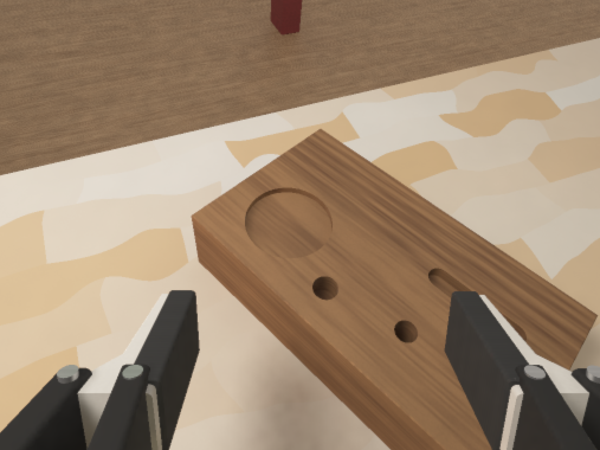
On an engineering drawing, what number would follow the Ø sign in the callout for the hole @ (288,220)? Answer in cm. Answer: 4.0 centimetres
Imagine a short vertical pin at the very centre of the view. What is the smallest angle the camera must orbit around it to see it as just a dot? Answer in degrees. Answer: 37 degrees
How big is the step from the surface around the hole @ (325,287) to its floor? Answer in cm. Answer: 1.1 centimetres
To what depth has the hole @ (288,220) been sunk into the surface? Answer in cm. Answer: 0.3 centimetres
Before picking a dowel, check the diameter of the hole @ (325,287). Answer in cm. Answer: 1.1 centimetres
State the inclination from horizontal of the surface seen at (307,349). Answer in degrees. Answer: 90 degrees
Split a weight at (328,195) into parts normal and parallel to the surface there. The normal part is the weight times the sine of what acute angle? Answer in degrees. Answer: 89 degrees
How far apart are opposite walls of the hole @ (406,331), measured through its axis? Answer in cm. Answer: 0.9 centimetres
